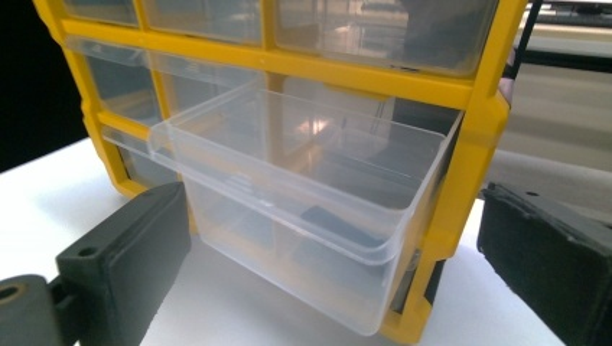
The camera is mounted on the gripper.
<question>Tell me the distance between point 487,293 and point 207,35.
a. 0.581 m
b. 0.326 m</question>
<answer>b</answer>
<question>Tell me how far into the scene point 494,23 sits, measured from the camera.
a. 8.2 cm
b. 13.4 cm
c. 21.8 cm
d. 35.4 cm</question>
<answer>b</answer>
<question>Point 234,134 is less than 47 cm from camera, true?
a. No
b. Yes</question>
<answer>b</answer>
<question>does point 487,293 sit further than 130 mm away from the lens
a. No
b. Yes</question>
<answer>b</answer>
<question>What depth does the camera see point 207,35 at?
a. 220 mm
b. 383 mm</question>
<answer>a</answer>
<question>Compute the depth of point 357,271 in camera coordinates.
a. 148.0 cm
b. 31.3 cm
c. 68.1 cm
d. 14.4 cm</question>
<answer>d</answer>
